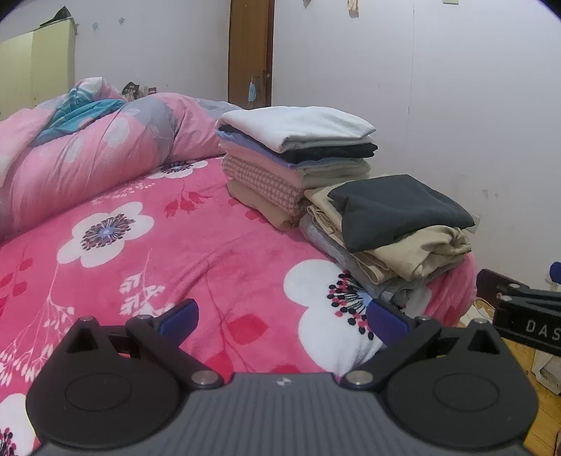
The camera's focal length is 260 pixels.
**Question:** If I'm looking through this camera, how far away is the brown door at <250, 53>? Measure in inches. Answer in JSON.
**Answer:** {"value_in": 72.4}

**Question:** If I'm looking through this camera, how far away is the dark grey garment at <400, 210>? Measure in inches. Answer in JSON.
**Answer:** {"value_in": 13.1}

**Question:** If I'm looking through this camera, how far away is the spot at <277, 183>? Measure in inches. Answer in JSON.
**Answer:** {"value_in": 18.6}

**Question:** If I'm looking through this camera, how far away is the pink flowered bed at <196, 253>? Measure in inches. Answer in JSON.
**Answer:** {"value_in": 17.2}

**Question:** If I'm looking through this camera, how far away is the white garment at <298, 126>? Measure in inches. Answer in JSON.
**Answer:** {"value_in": 15.6}

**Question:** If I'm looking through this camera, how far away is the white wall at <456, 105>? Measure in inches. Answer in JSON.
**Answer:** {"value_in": 33.8}

